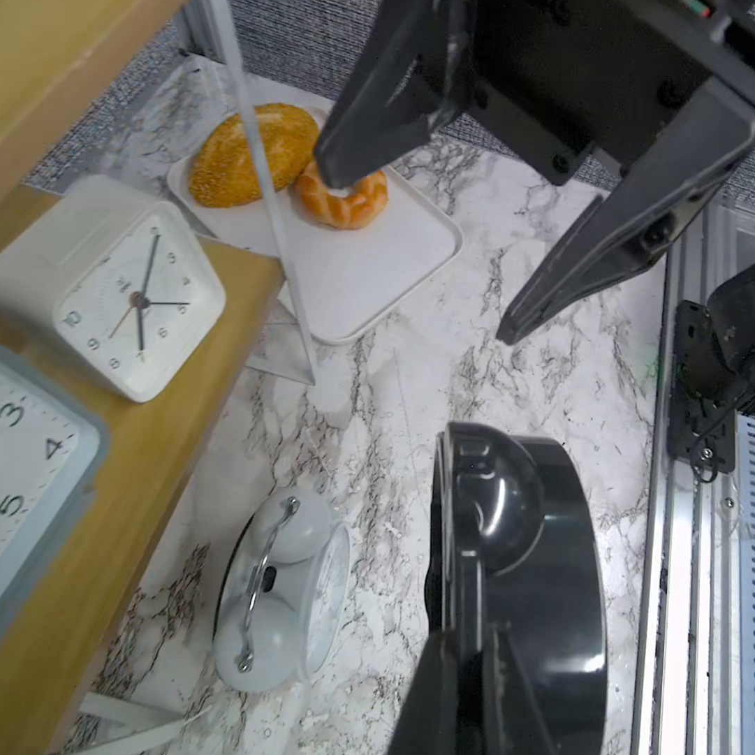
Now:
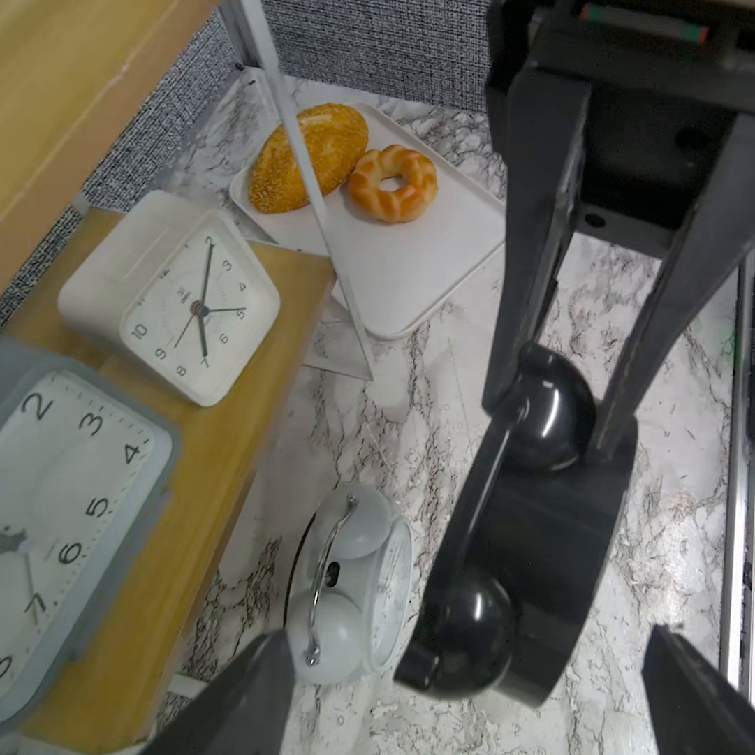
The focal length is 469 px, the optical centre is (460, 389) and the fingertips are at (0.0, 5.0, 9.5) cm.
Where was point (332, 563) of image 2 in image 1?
[268, 567]
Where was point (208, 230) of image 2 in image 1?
[155, 220]
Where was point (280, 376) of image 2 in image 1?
[221, 376]
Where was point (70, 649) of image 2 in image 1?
out of view
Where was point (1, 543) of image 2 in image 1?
out of view
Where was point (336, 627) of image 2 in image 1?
[271, 632]
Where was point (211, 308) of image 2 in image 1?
[151, 300]
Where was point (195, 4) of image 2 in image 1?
out of view
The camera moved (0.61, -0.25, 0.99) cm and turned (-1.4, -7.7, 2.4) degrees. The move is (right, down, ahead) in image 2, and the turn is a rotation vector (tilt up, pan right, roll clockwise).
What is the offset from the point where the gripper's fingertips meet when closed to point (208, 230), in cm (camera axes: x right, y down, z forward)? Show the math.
Match in image 1: (155, 220)
Lens distortion: small
Without the rotation = (155, 220) rotated by (1.4, 7.7, -2.4) degrees = (229, 231)
Disparity in x = 229 − 208 = 21 px
Pixels from centre = 229 − 460 = -231 px
Depth = (focal length × move right − pixels from centre × move ahead) ÷ disparity = (469 × 0.61 − (-231) × 0.99) ÷ 21 = (286.09 − (-228.69)) ÷ 21 = 514.78 ÷ 21 = 24.5 cm
Right of the camera ≈ -13.2 cm
Down from the camera ≈ -7.8 cm
Offset = (right, down, depth) − fingertips = (-13.2, -7.8, 24.5) − (0.0, 5.0, 9.5) = (-13.2, -12.8, 15.0) cm
Between the fingers? no
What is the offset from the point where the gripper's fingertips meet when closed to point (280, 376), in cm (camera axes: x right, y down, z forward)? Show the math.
Match in image 1: (221, 376)
Lens distortion: small
Without the rotation = (221, 376) rotated by (1.4, 7.7, -2.4) degrees = (295, 374)
Disparity in x = 295 − 280 = 15 px
Pixels from centre = 295 − 460 = -165 px
Depth = (focal length × move right − pixels from centre × move ahead) ÷ disparity = (469 × 0.61 − (-165) × 0.99) ÷ 15 = (286.09 − (-163.35)) ÷ 15 = 449.44 ÷ 15 = 30.0 cm
Right of the camera = (x − centre x) × depth ÷ focal length = (280 − 460) × 30.0 ÷ 469 = -11.5 cm
Down from the camera = (y − centre y) × depth ÷ focal length = (376 − 389) × 30.0 ÷ 469 = -0.8 cm
Offset = (right, down, depth) − fingertips = (-11.5, -0.8, 30.0) − (0.0, 5.0, 9.5) = (-11.5, -5.8, 20.5) cm
Between the fingers? no
